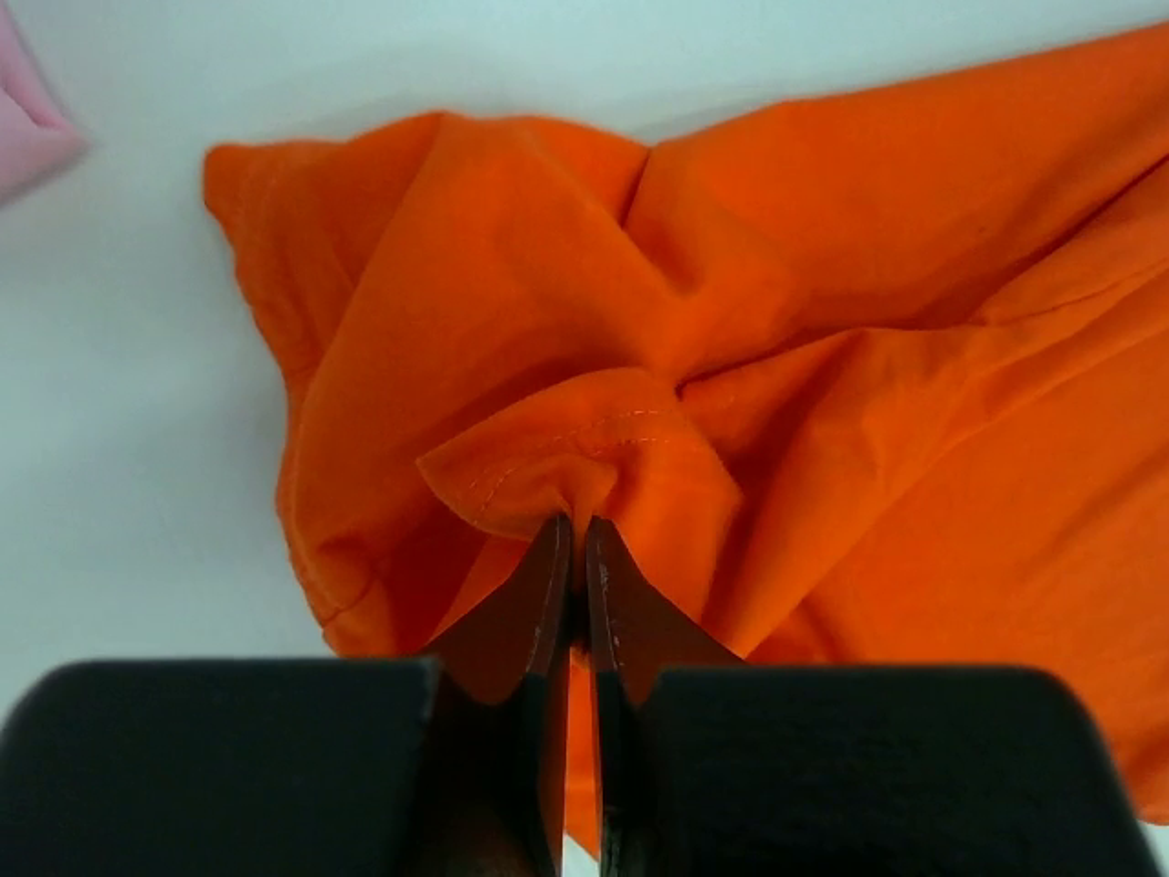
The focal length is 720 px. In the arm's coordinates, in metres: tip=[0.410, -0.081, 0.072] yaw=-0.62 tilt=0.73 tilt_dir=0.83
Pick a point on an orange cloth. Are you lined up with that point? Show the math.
Orange cloth: at (837, 346)
Spot straight below the gripper: (561, 474)
Gap right in the picture ≈ 0.074 m
Gap up in the picture ≈ 0.037 m
Picture right, in the arm's axes = (cos(yaw), sin(yaw)) = (cos(-0.62), sin(-0.62)) = (0.814, -0.581)
Picture up, in the arm's axes = (-sin(yaw), cos(yaw)) = (0.581, 0.814)
Move = gap right × picture right + gap up × picture up = 0.074 × (0.814, -0.581) + 0.037 × (0.581, 0.814) = (0.082, -0.013) m
New position = tip + move = (0.410, -0.081) + (0.082, -0.013) = (0.492, -0.094) m
Length of the move = √(0.082² + (-0.013)²) = 0.083 m
Lined up (within 0.02 m)? 0.083 ≥ 0.02, so no
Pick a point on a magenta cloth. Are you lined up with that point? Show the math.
Magenta cloth: at (39, 137)
Spot straight below the gripper: (561, 474)
Gap right in the picture ≈ -0.120 m
Gap up in the picture ≈ 0.086 m
Picture right, in the arm's axes = (cos(yaw), sin(yaw)) = (cos(-0.62), sin(-0.62)) = (0.814, -0.581)
Picture up, in the arm's axes = (-sin(yaw), cos(yaw)) = (0.581, 0.814)
Move = gap right × picture right + gap up × picture up = -0.120 × (0.814, -0.581) + 0.086 × (0.581, 0.814) = (-0.048, 0.140) m
New position = tip + move = (0.410, -0.081) + (-0.048, 0.140) = (0.362, 0.059) m
Length of the move = √((-0.048)² + 0.140²) = 0.148 m
Lined up (within 0.02 m)? 0.148 ≥ 0.02, so no
